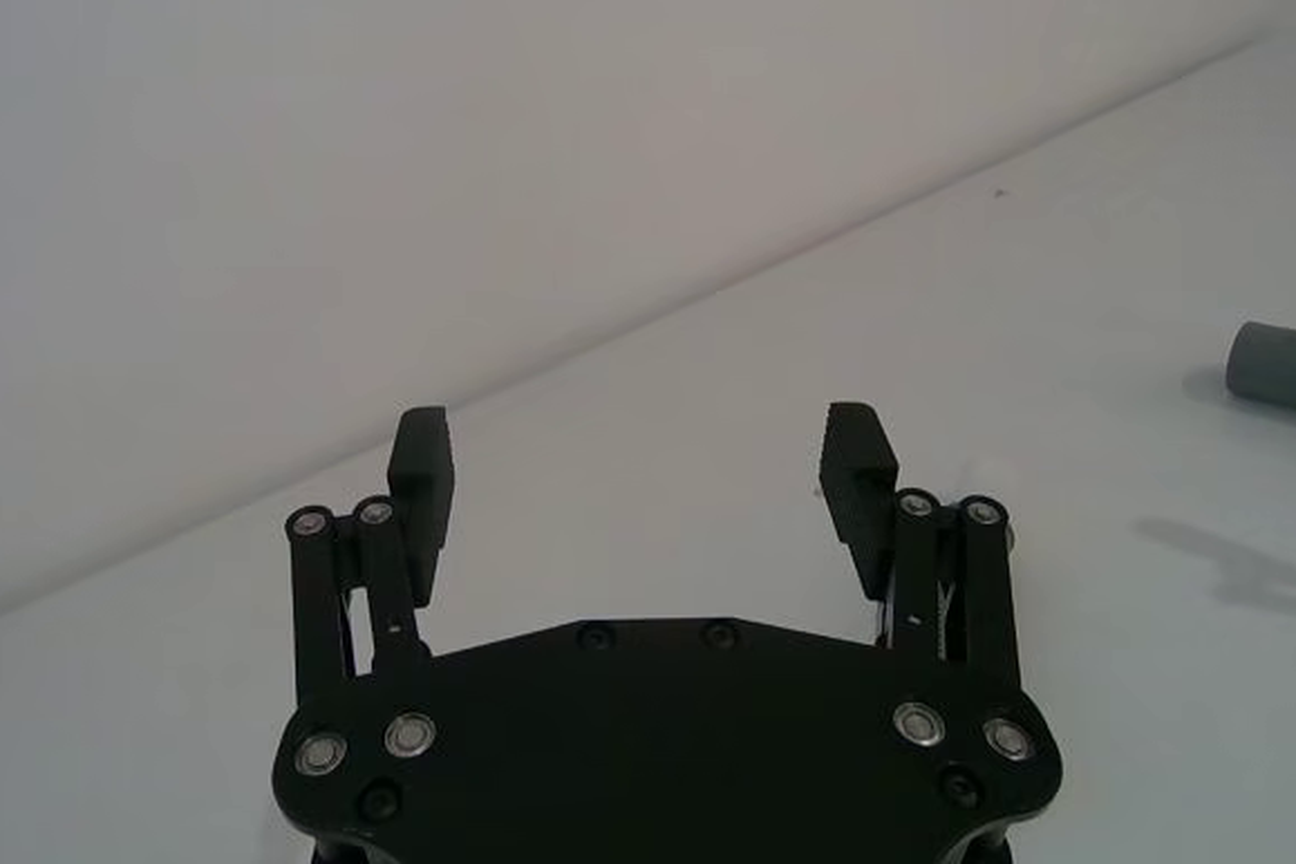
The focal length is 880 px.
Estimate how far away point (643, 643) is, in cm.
10.6
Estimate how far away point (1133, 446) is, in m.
0.35
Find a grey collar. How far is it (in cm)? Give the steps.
Location: (1279, 368)
Edge pixels: (1271, 406), (1287, 327)
Size in the image = √((1287 - 1271)² + (406 - 327)²) = 81 px
Physical size ≈ 3.1 cm
Distance from the camera = focal length · physical size / size in the image = 880 · 3.1 / 81 = 33.7 cm
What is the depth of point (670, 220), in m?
0.49
